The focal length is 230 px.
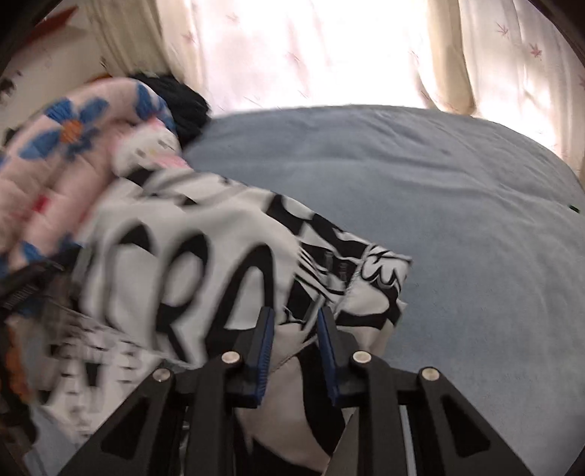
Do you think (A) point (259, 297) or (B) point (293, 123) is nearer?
(A) point (259, 297)

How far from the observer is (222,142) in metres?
0.612

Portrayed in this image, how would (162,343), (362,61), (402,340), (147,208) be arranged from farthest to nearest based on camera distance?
1. (362,61)
2. (402,340)
3. (147,208)
4. (162,343)

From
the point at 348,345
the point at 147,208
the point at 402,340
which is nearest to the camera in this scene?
the point at 348,345

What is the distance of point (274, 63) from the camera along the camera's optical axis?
606mm

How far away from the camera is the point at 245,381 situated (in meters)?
0.067

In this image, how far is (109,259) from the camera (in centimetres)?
13.4

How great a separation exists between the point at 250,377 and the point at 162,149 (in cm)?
51.8

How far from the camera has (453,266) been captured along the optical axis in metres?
0.238

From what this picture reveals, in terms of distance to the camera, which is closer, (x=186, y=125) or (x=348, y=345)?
(x=348, y=345)

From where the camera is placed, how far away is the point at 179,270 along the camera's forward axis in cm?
13.9

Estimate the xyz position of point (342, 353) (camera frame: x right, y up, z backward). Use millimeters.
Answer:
(19, -44, -79)

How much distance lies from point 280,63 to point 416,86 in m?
0.449

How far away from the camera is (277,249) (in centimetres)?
15.1

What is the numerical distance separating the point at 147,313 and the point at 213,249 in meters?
0.065

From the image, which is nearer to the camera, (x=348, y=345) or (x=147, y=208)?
(x=348, y=345)

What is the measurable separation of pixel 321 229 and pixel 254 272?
0.064m

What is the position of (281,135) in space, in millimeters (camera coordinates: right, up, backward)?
(-29, 265, -557)

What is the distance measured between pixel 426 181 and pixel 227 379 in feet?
1.329

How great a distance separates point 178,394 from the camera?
0.059 meters

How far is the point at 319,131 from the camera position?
21.10 inches

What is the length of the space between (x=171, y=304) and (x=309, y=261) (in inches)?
3.82

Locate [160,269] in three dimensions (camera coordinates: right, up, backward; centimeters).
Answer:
(-9.0, -2.0, -13.8)
